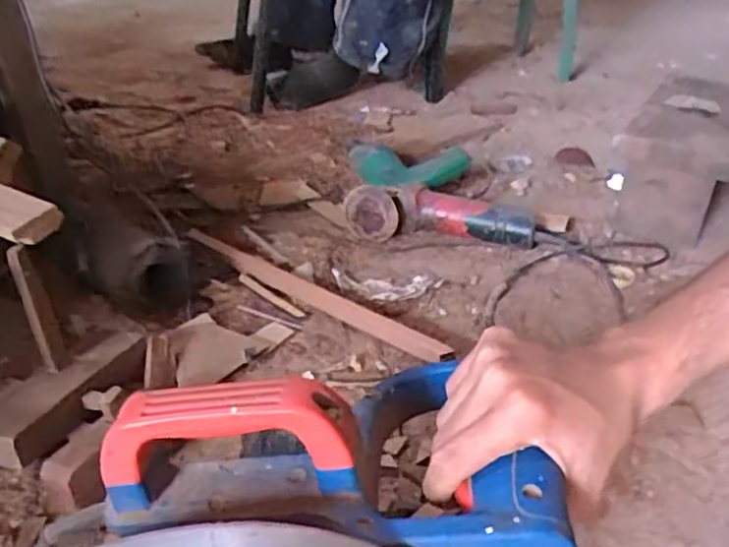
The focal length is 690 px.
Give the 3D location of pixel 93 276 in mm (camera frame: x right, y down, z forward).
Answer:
(-355, 5, 901)

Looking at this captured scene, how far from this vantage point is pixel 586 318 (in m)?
0.873

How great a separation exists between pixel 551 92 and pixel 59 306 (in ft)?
3.831

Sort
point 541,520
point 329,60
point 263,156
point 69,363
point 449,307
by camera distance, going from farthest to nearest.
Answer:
point 329,60, point 263,156, point 449,307, point 69,363, point 541,520

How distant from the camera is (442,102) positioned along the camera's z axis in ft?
5.125

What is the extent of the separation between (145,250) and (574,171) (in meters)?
0.754

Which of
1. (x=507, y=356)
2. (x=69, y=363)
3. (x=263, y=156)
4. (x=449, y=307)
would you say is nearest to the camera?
(x=507, y=356)

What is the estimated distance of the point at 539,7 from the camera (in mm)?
1829

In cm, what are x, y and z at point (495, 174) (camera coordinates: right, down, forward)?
(22.9, -17.3, 120.3)

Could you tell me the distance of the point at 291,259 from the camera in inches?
38.87

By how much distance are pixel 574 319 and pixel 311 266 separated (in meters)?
0.360

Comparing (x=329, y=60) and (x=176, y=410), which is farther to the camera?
(x=329, y=60)

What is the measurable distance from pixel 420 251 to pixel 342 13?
2.101 feet

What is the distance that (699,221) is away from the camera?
101.4cm

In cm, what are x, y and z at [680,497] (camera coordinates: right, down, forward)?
(29.4, 20.8, 64.0)

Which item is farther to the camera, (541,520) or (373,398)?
(373,398)

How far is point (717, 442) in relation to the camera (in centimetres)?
69.6

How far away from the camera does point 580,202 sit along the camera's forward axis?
1119 mm

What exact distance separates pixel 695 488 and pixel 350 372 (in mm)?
367

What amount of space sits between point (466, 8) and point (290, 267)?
1781 mm

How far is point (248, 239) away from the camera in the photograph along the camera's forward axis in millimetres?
1043

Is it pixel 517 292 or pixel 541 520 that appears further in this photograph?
pixel 517 292

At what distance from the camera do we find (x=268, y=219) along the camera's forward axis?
1.075 meters
